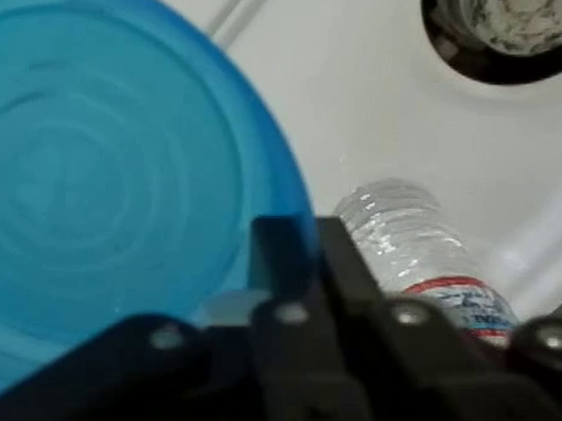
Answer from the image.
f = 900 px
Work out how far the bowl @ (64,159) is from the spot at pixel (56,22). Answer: about 0.030 metres
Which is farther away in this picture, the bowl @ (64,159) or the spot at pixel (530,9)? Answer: the spot at pixel (530,9)
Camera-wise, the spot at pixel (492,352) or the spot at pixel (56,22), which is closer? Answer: the spot at pixel (492,352)
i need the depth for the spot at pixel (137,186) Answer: about 0.187 metres
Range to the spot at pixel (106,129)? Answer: about 0.182 metres
